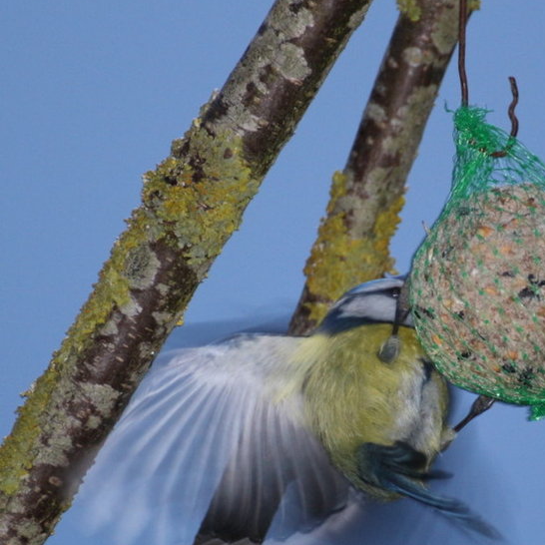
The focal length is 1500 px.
ok so the blue tit located at (278, 435) and the green net located at (517, 277), which one is further away from the camera in this shot
Reply in plain English.

The blue tit is further.

